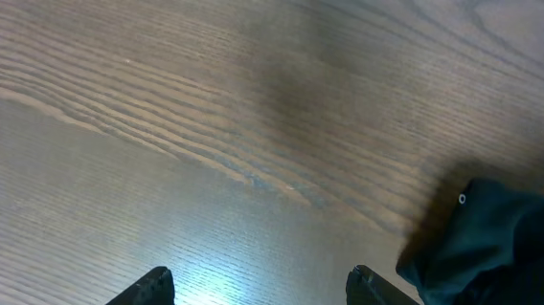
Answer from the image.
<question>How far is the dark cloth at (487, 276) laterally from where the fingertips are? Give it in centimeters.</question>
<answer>right: 20.2</answer>
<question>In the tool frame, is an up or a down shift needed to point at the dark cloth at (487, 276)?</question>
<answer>down</answer>
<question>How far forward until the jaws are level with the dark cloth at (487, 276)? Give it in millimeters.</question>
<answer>135</answer>
